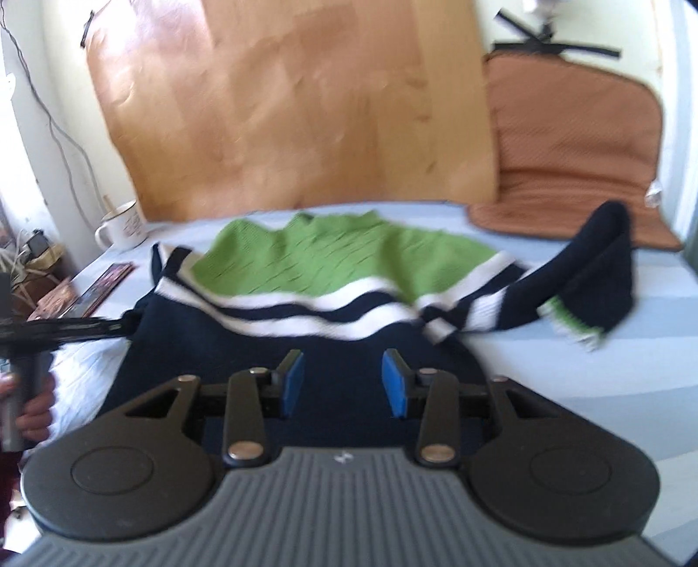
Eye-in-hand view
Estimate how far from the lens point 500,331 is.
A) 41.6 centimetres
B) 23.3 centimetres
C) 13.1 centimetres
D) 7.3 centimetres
B
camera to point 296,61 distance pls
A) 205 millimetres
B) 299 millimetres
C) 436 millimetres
C
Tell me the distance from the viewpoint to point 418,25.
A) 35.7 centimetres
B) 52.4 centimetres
A
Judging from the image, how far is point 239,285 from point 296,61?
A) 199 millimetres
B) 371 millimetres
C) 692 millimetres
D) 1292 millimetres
B
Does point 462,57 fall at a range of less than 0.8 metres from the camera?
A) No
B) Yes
B
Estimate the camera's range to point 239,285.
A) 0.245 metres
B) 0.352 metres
B
